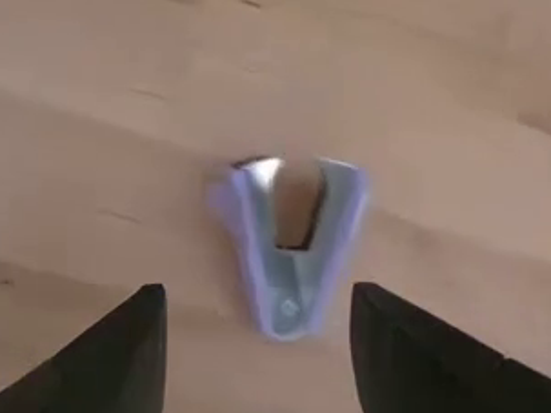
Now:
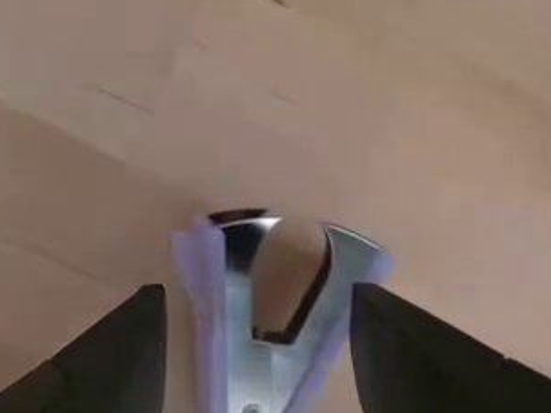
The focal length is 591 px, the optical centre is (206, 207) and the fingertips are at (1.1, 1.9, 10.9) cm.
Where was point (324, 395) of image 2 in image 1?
[341, 286]
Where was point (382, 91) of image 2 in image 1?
[348, 56]
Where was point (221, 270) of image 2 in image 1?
[246, 202]
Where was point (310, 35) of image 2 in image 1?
[284, 25]
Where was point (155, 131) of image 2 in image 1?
[179, 112]
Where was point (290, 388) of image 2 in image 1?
[314, 284]
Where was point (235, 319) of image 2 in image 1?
[261, 238]
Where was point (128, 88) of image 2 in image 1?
[154, 85]
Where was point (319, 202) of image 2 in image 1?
[311, 141]
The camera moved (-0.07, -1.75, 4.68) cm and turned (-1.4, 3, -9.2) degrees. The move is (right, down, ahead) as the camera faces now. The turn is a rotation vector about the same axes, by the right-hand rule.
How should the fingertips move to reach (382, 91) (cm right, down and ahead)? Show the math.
In image 1: (348, 56)
Lens distortion: small
Without the rotation = (348, 56) rotated by (1.4, -3, 9.2) degrees = (340, 65)
Disparity in x = 340 - 382 = -42 px
Pixels from centre = 340 - 206 = 134 px
Depth = (focal length * move right - pixels from centre * move ahead) / disparity = (591 * (-0.07) - 134 * 4.68) / (-42) = (-41.37 - 627.12) / (-42) = -668.49 / (-42) = 15.9 cm
Right of the camera = (x - centre x) * depth / focal length = (382 - 206) * 15.9 / 591 = 4.7 cm
Down from the camera = (y - centre y) * depth / focal length = (91 - 207) * 15.9 / 591 = -3.1 cm
From the fingertips = (right, down, depth) - fingertips = (4.7, -3.1, 15.9) - (1.1, 1.9, 10.9) = (3.6, -5.0, 5.0) cm
Between the fingers? no
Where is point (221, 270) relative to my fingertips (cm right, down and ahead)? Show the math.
In image 1: (246, 202)
Lens distortion: small
Without the rotation = (246, 202) rotated by (1.4, -3, 9.2) degrees = (217, 192)
Disparity in y = 192 - 270 = -78 px
Pixels from centre = 192 - 207 = -15 px
Depth = (focal length * move down - pixels from centre * move ahead) / disparity = (591 * (-1.75) - (-15) * 4.68) / (-78) = (-1034.25 - (-70.2)) / (-78) = -964.05 / (-78) = 12.4 cm
Right of the camera = (x - centre x) * depth / focal length = (221 - 206) * 12.4 / 591 = 0.3 cm
Down from the camera = (y - centre y) * depth / focal length = (270 - 207) * 12.4 / 591 = 1.3 cm
From the fingertips = (right, down, depth) - fingertips = (0.3, 1.3, 12.4) - (1.1, 1.9, 10.9) = (-0.8, -0.6, 1.5) cm
Between the fingers? maybe
